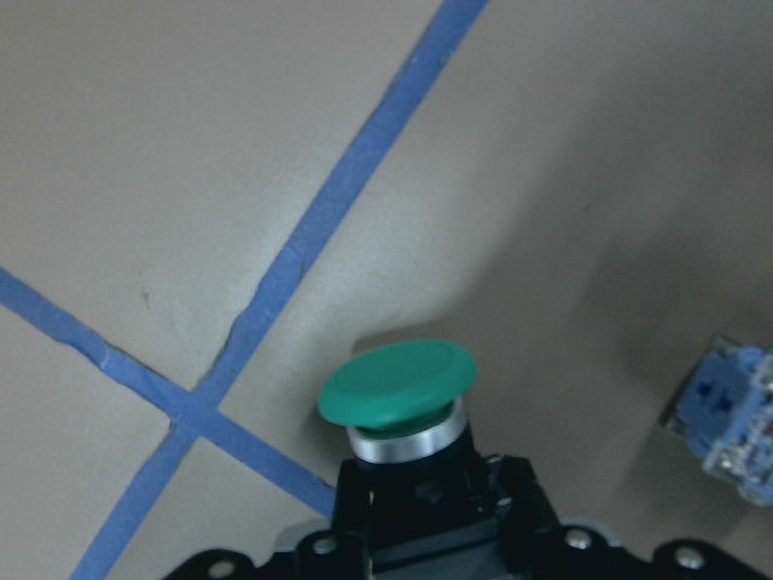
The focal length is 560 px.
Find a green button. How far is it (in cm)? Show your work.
Pixel: (401, 383)
Edges: (320, 411), (472, 360)
Apparent size = sqrt((472 - 320)^2 + (411 - 360)^2) = 160 px
True size ≈ 4.2 cm
Distance from the camera = focal length * true size / apparent size = 560 * 4.2 / 160 = 14.7 cm
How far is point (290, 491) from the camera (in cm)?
17.4
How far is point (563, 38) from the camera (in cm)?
14.8
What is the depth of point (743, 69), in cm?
14.7
